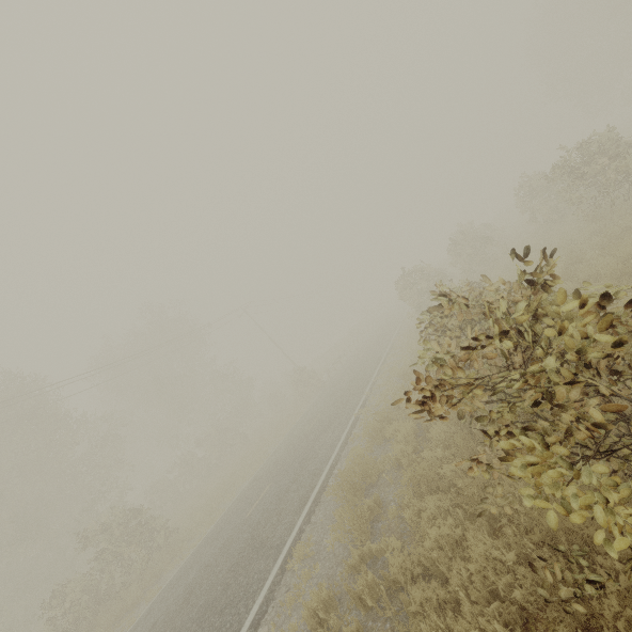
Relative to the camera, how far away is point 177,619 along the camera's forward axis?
347 inches

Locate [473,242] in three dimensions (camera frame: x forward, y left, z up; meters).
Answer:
(22.83, -10.74, 4.98)

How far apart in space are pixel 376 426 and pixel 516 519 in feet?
18.2

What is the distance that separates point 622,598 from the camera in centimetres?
301

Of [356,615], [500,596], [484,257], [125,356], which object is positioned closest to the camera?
[500,596]

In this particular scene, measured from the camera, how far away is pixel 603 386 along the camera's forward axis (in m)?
2.48

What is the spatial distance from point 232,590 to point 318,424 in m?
9.14

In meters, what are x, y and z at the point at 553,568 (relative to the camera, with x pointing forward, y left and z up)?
(3.27, -2.29, -2.42)

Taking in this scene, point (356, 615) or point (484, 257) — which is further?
point (484, 257)

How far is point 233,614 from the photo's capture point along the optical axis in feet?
24.0

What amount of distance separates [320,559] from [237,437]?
23.6 meters

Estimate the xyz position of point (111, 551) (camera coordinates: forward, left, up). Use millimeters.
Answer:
(15092, 8726, -10079)

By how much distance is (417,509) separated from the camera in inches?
241

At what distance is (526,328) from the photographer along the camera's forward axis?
3393 mm

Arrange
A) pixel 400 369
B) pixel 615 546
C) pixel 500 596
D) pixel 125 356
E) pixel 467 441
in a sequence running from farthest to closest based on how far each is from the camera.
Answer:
pixel 125 356 > pixel 400 369 > pixel 467 441 > pixel 500 596 > pixel 615 546

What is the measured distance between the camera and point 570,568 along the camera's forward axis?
3658 millimetres

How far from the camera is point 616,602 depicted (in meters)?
2.75

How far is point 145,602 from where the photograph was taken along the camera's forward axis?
1265 cm

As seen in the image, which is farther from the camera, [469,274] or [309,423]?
[469,274]

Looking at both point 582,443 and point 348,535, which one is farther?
point 348,535

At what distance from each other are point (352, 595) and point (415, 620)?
1.09 meters
